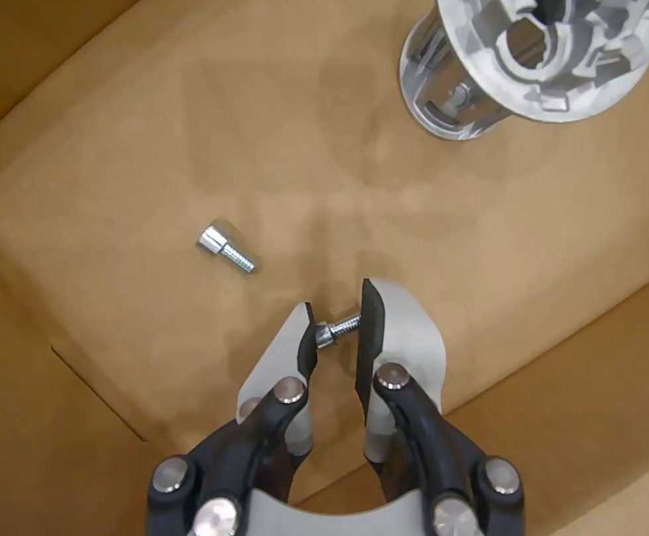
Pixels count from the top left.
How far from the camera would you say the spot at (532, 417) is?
roughly 12.1cm
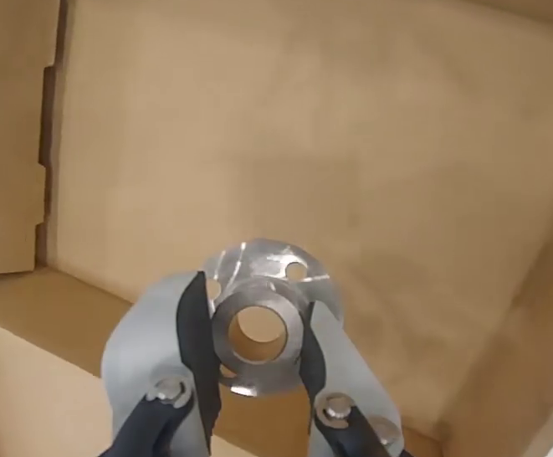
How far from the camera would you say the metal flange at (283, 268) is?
roughly 13.8cm
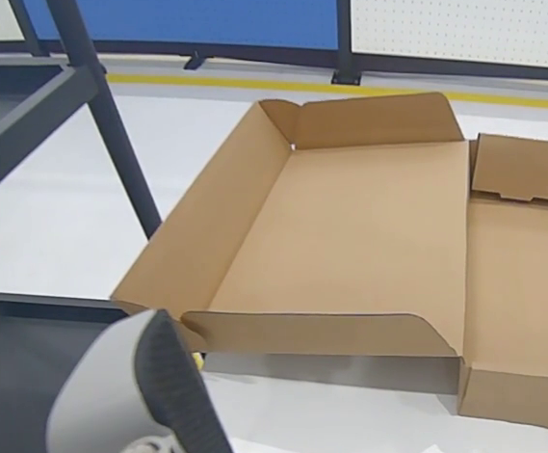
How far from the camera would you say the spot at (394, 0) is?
roughly 204.2cm
